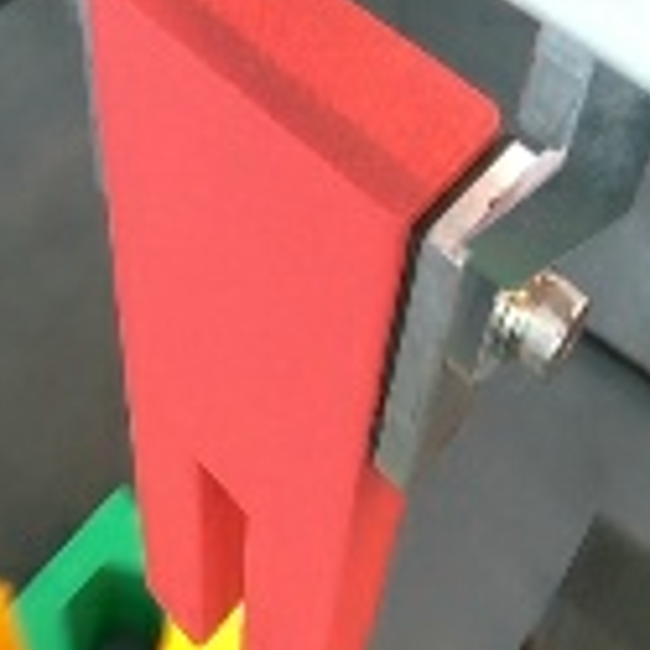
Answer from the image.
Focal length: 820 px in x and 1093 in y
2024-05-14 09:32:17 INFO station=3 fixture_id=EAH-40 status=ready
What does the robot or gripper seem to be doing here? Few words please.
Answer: Possibly handling coloured blocks
Say the depth of point (x=340, y=569). (Unit: centimetres) Round it. Reply in plain English.
Answer: Measured from the camera, point (x=340, y=569) is 17cm away.
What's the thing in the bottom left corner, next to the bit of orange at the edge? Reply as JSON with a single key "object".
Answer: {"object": "green block-like piece"}
Check: the salmon-pink notched block @ (x=267, y=351) nearer than 37cm to camera?
Answer: Yes.
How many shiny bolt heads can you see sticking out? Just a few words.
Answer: Just one
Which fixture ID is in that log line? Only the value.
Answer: EAH-40
